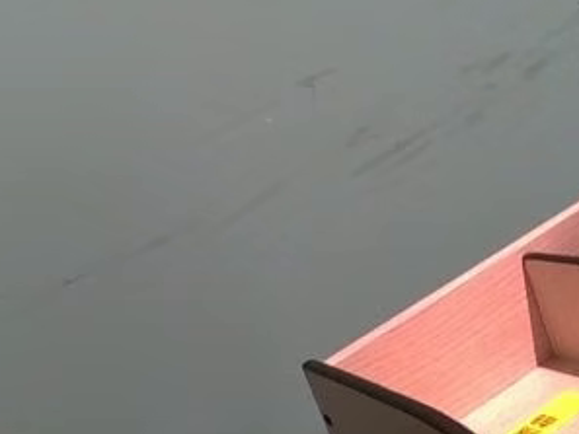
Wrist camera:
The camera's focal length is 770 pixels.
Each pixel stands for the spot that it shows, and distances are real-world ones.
The vector from the spot at pixel (328, 84) to the spot at pixel (338, 205) has a length of 7 cm.
Looking through the camera, the spot at pixel (108, 113) is about 37 cm away.
Looking through the camera, the spot at pixel (86, 174) is about 37 cm away.
The camera sees the spot at pixel (164, 141) at a depth of 38 cm.
From the spot at pixel (108, 113) to the spot at pixel (86, 174) it is 3 cm.
The picture puts the spot at pixel (338, 205) at a depth of 43 cm.
